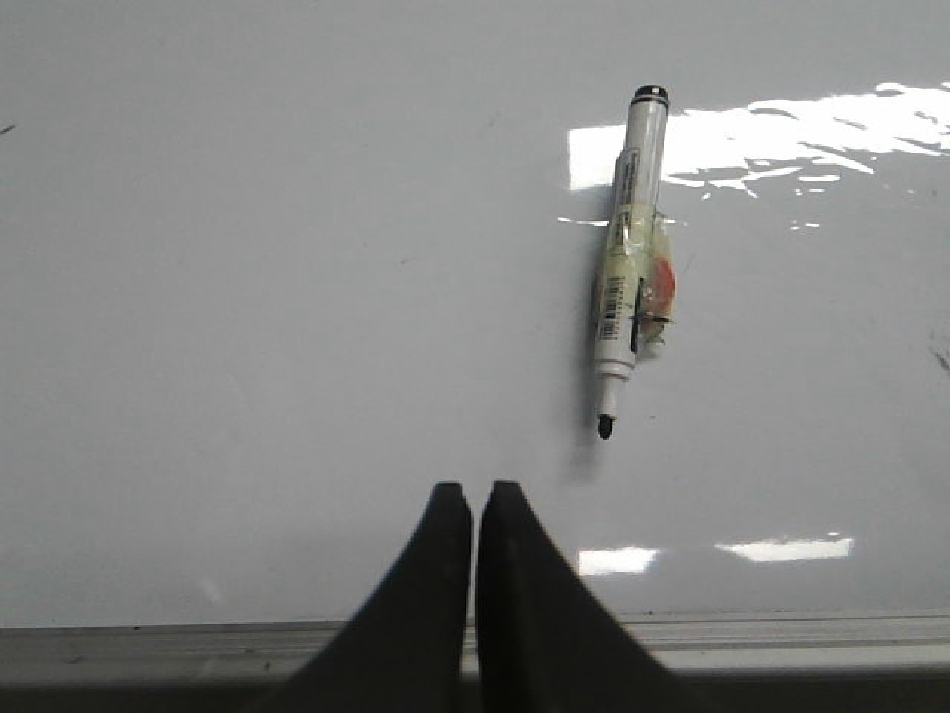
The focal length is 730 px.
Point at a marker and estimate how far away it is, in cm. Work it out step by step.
Location: (625, 271)
Edge pixels: (601, 435), (653, 85)
Size in the image = sqrt((653 - 601)^2 + (435 - 85)^2) = 354 px
Real size: about 13.4 cm
Depth = focal length * real size / size in the image = 730 * 13.4 / 354 = 27.6 cm
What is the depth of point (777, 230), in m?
0.288
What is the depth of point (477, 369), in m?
0.274
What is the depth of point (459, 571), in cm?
8.6
